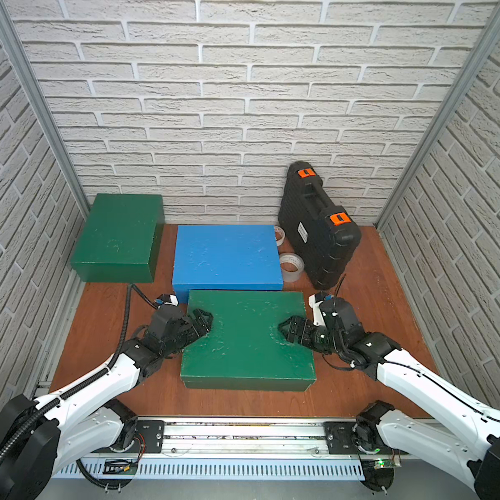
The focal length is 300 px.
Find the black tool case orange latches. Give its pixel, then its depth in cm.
(304, 203), 98.4 cm
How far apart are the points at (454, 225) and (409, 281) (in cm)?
28.2
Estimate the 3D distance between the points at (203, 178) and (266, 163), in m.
0.239
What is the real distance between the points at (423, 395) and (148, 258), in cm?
77.1
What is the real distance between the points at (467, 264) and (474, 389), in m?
0.336
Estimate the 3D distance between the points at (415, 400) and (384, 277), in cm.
63.5
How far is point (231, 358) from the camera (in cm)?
77.3
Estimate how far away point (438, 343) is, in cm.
94.1
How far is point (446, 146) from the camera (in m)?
0.921
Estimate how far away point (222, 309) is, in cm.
86.2
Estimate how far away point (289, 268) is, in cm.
109.5
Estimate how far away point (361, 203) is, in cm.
120.5
